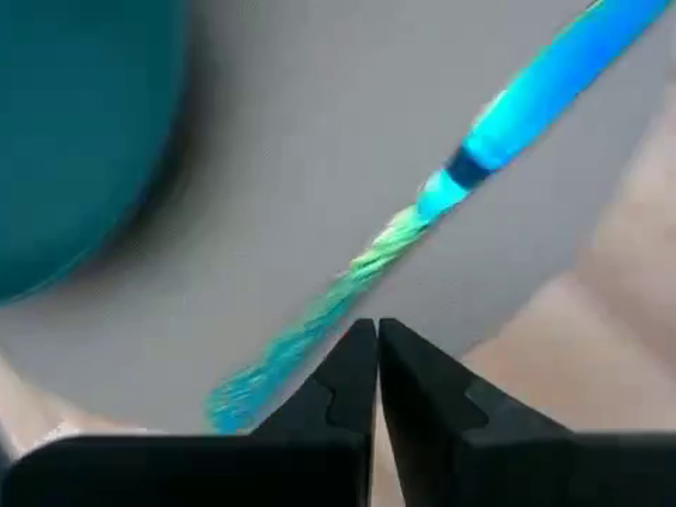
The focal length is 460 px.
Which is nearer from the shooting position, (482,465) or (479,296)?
(482,465)

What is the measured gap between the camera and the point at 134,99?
0.197 m

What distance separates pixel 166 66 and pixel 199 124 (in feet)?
0.091

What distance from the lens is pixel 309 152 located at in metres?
0.186

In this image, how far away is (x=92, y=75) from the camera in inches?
8.03

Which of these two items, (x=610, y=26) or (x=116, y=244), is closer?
(x=610, y=26)

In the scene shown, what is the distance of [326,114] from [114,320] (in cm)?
12.9

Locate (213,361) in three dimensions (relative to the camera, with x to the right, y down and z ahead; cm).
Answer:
(-5.3, 4.5, 19.1)

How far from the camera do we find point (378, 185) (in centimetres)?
17.9

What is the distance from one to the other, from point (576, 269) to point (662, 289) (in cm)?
2.6

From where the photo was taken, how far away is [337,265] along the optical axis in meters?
0.180

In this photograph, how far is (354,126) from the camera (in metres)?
0.183

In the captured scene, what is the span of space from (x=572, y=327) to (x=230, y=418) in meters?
0.135

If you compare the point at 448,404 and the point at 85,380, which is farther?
the point at 85,380

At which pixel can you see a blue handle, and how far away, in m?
(566, 71), 0.162 m

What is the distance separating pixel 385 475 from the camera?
0.553 ft

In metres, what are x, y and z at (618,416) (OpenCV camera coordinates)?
(0.094, 0.055, 0.154)

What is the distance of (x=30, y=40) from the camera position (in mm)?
213
